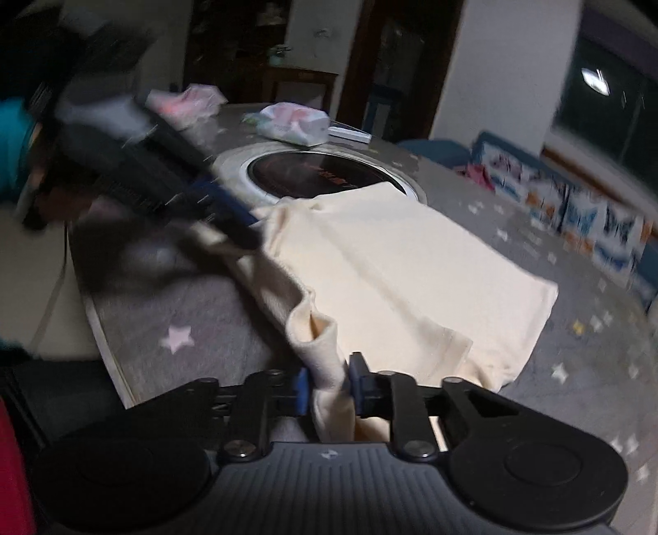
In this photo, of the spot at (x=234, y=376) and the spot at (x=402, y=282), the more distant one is the spot at (x=402, y=282).
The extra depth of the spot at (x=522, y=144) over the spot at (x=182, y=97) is 1032 millimeters.
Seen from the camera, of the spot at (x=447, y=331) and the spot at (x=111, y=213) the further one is the spot at (x=111, y=213).
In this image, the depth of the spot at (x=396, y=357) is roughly 172 millimeters.
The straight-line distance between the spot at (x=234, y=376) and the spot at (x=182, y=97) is 637 millimeters.
